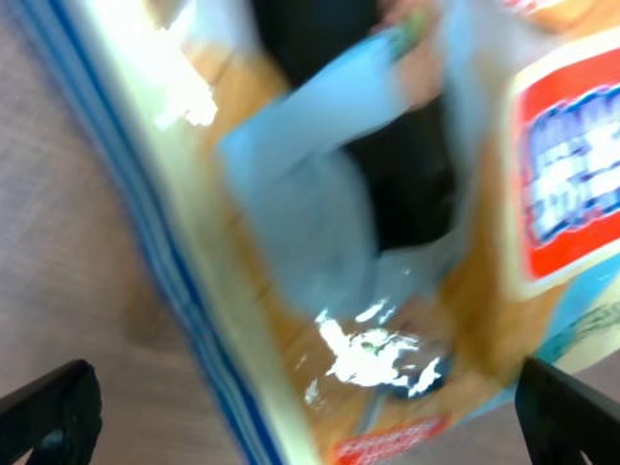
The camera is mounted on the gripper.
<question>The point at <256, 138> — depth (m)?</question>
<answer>0.059 m</answer>
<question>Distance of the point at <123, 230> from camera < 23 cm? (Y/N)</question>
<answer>Y</answer>
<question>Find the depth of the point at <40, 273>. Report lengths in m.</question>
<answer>0.098 m</answer>
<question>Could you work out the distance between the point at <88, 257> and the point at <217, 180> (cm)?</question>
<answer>5.6 cm</answer>
